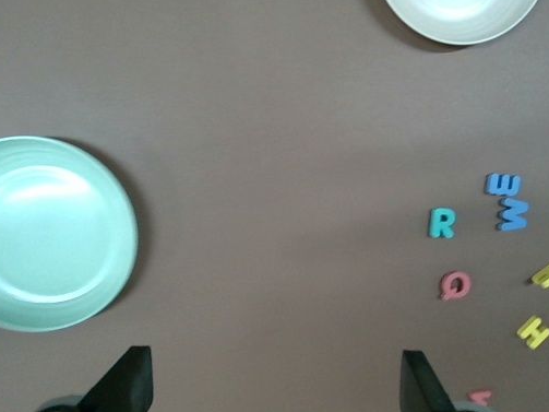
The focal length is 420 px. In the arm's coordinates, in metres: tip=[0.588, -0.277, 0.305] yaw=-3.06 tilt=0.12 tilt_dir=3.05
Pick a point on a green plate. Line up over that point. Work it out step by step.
Green plate: at (38, 232)
Where the gripper would land: (260, 236)
Gap right in the picture ≈ -0.231 m
Gap up in the picture ≈ 0.014 m
Picture right, in the arm's axes = (cos(yaw), sin(yaw)) = (cos(-3.06), sin(-3.06)) = (-0.997, -0.082)
Picture up, in the arm's axes = (-sin(yaw), cos(yaw)) = (0.082, -0.997)
Move = gap right × picture right + gap up × picture up = -0.231 × (-0.997, -0.082) + 0.014 × (0.082, -0.997) = (0.231, 0.005) m
New position = tip + move = (0.588, -0.277) + (0.231, 0.005) = (0.819, -0.272) m
Length of the move = √(0.231² + 0.005²) = 0.231 m
Lined up before the move (within 0.02 m)? 0.231 ≥ 0.02, so no
